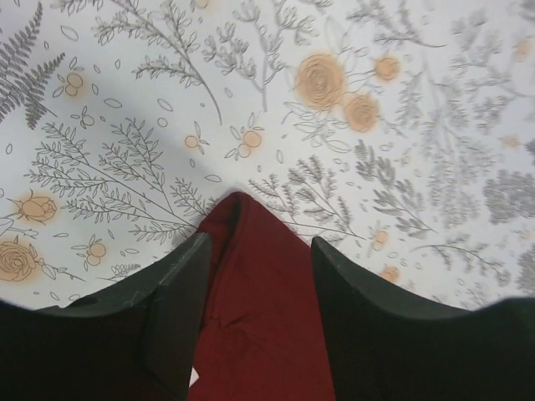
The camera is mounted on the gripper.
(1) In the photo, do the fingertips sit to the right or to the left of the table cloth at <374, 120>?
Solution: Left
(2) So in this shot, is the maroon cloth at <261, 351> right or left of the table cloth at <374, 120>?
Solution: Left
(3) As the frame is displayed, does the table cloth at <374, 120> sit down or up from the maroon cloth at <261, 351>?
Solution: Up
